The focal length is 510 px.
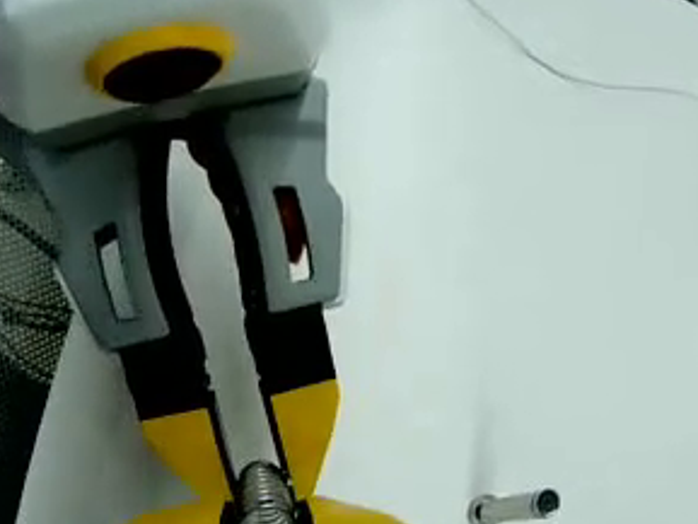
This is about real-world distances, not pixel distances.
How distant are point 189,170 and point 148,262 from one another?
171 millimetres

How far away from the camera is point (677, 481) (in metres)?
0.234

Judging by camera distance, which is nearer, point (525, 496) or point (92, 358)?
point (525, 496)

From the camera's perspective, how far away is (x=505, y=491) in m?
0.221

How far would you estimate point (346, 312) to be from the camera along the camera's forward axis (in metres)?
0.253

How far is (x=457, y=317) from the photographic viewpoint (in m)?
0.262

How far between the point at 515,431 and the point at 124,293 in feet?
0.645

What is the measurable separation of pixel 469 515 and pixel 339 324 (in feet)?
0.372

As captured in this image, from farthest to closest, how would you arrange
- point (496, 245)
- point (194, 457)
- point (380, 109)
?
point (380, 109), point (496, 245), point (194, 457)

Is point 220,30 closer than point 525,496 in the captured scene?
Yes

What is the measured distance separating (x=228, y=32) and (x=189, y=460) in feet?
0.368

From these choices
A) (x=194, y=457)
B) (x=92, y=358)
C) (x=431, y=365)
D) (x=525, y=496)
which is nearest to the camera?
(x=194, y=457)

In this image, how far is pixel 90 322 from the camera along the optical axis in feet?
0.398

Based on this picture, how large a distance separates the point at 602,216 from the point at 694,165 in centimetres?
15.6

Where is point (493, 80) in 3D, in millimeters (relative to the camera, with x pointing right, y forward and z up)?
(115, 366, 137)

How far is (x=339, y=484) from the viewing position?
211 millimetres

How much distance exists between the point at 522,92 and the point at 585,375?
0.717ft

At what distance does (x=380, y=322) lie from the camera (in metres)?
0.253

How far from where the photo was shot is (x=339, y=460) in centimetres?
21.7

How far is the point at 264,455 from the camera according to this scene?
0.697 ft

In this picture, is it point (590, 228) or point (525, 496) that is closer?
point (525, 496)

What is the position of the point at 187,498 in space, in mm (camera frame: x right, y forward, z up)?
(-67, 197, -104)

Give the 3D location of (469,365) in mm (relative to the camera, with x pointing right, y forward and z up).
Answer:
(62, 250, -52)
